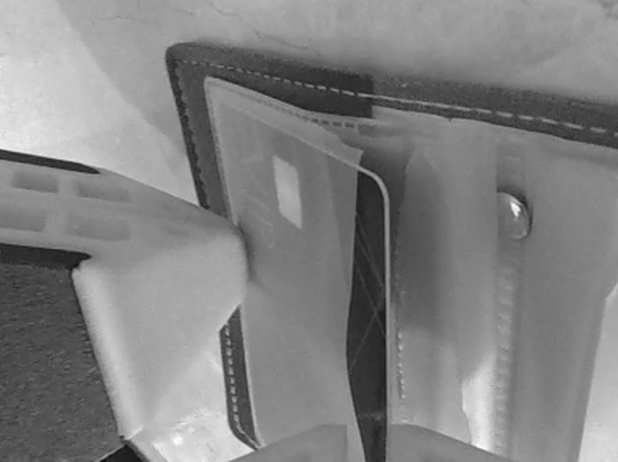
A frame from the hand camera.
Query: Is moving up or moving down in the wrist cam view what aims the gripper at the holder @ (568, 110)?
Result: Up
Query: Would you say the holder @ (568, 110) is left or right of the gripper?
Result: Right
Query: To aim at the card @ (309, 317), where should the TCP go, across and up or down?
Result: 1.1 centimeters left, then 0.5 centimeters up
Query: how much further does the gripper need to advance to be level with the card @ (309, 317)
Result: 2.9 centimeters
